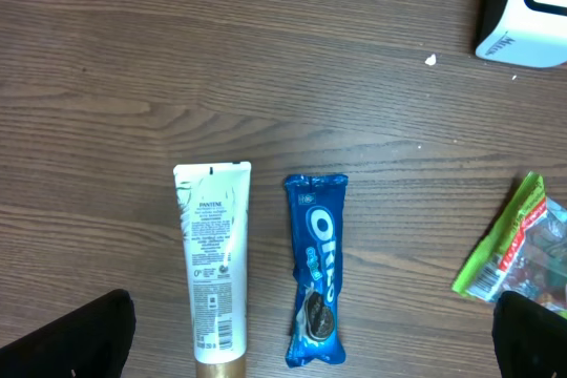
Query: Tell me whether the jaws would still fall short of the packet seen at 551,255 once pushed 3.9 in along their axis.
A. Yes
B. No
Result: A. Yes
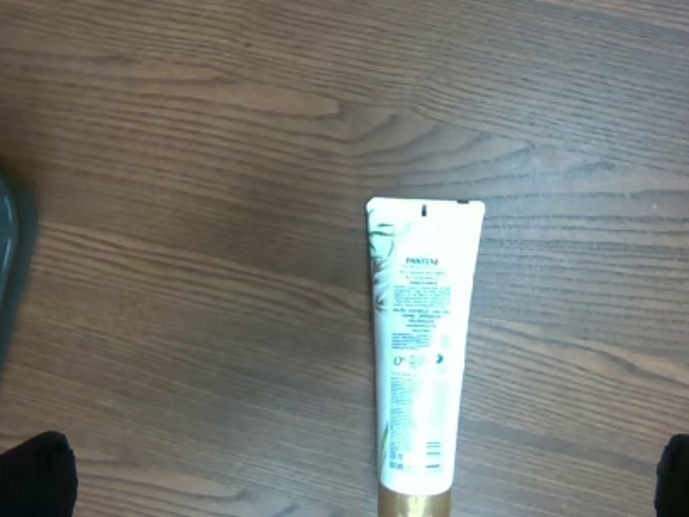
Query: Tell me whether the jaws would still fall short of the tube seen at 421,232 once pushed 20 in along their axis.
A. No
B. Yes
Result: A. No
